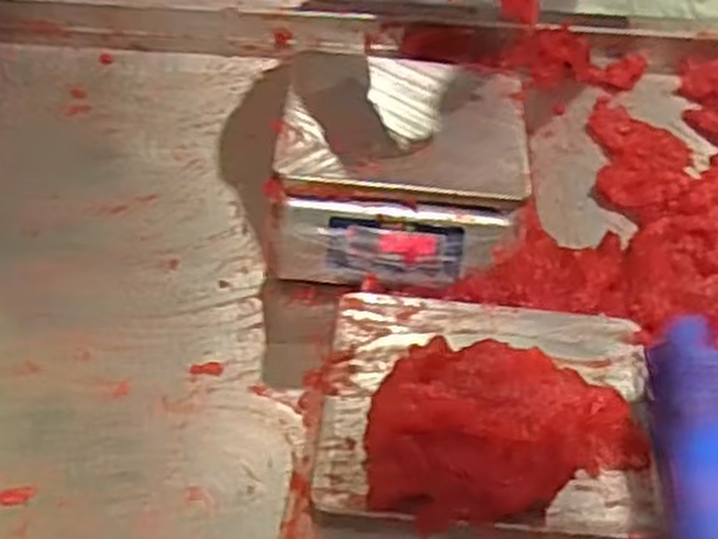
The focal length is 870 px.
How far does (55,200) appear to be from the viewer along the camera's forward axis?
0.867m

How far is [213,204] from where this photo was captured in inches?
34.33

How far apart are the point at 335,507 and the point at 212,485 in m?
0.207

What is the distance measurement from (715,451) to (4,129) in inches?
31.08

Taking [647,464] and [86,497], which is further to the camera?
[86,497]

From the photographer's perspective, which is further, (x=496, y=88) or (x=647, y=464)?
(x=496, y=88)

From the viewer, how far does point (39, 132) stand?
925mm

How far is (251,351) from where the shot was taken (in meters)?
0.747

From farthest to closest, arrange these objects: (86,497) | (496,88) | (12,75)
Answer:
1. (12,75)
2. (496,88)
3. (86,497)

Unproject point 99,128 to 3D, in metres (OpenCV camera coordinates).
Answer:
(-0.276, -0.150, 0.935)

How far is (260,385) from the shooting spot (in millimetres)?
722

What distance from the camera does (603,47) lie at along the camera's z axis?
106.6cm

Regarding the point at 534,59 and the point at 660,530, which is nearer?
the point at 660,530

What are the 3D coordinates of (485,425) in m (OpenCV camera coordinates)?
(0.067, 0.082, 0.458)

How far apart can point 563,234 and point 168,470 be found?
1.439ft

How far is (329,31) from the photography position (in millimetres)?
1041

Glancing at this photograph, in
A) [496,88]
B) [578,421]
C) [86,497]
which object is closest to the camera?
[578,421]

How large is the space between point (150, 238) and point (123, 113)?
188 millimetres

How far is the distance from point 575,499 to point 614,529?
26 mm

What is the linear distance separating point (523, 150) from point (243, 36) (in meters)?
0.430

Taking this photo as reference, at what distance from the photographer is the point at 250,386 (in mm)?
721

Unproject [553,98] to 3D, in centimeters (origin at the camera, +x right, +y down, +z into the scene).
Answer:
(22.2, -19.5, 98.5)

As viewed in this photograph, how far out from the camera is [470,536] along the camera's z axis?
475 mm
